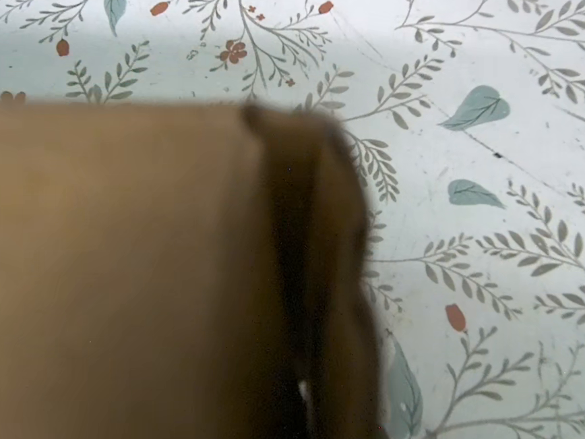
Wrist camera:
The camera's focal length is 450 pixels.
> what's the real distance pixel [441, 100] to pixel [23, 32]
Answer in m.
0.208 meters.
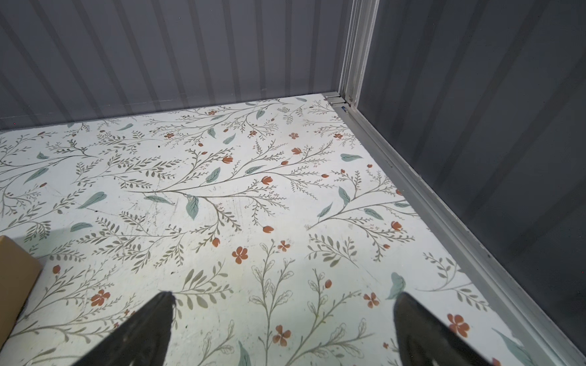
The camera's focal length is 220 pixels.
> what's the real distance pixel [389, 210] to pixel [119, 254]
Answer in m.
0.301 meters.
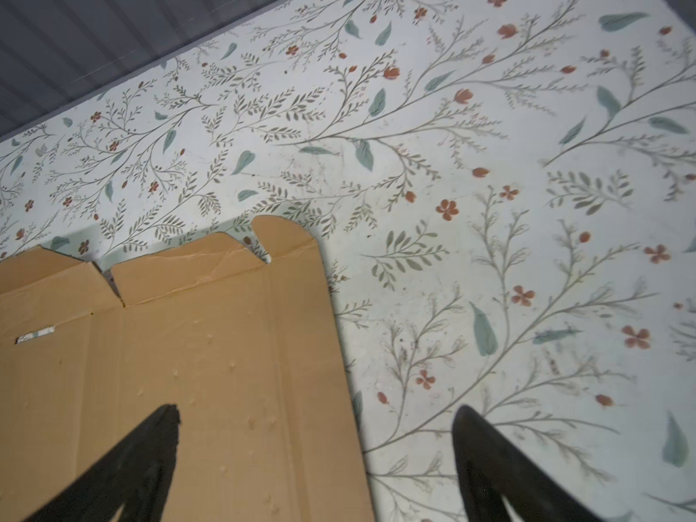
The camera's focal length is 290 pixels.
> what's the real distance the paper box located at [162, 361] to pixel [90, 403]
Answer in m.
0.083 meters.
